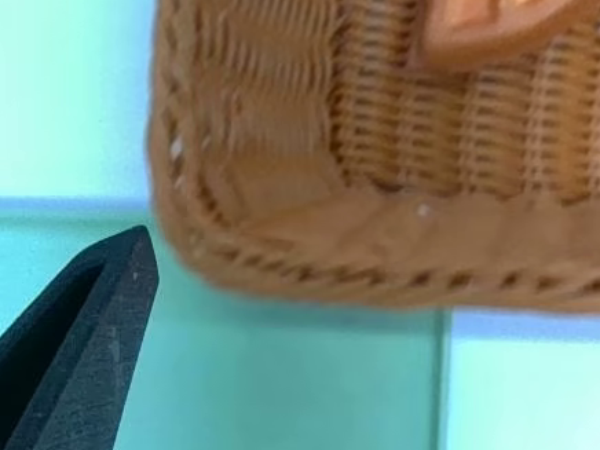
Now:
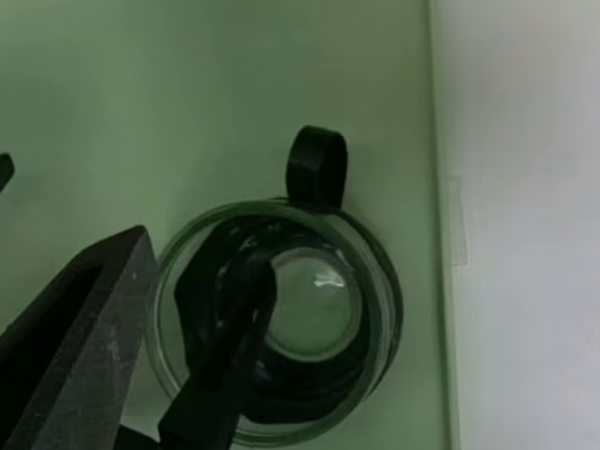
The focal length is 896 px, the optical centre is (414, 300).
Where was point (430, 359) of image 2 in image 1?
out of view
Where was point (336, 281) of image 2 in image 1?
out of view
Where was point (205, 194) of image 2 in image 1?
out of view
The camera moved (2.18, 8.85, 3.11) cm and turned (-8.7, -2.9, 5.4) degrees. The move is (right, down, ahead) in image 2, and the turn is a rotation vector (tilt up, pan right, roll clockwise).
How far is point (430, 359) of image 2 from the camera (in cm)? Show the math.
In image 1: out of view, so can't triangulate
Estimated depth ≈ 31.8 cm
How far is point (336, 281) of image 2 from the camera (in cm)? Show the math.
In image 1: out of view, so can't triangulate
Estimated depth ≈ 31.7 cm
